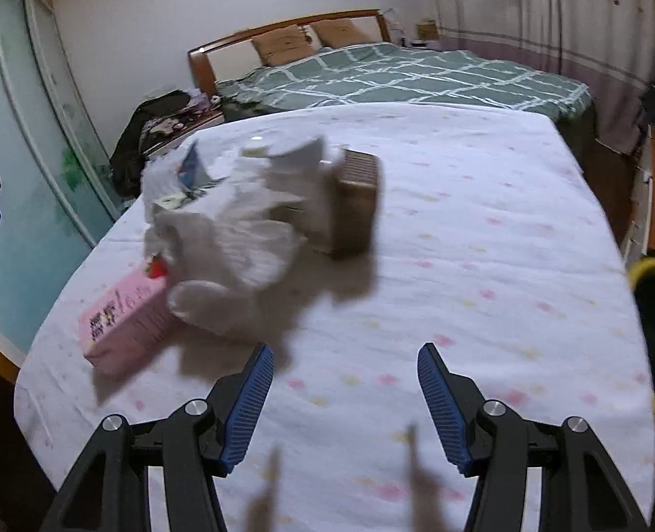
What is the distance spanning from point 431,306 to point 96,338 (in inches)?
9.16

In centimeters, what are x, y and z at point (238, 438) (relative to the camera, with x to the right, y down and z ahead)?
(-2.5, 4.7, 7.0)

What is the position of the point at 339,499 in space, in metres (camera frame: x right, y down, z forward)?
(0.004, 0.112, 0.112)

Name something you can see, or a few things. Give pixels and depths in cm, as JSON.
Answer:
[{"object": "table", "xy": [470, 200], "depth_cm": 24.2}]

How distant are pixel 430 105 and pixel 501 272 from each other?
0.307m

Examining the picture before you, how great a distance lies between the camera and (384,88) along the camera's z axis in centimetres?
120.0

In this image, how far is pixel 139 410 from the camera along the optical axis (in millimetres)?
162

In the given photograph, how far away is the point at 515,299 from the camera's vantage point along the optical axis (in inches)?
6.54

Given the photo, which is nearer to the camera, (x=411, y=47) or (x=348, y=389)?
(x=348, y=389)

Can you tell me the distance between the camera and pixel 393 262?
210 millimetres

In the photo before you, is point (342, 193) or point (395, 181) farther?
point (395, 181)

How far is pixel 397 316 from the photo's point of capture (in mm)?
179

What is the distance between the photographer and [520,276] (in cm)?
17.7

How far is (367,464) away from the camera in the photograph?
122 mm

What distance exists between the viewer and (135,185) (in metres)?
1.729

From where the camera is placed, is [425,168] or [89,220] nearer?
[425,168]

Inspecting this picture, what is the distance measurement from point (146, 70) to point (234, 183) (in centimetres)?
239.3

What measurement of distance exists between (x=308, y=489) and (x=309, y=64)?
2336 millimetres
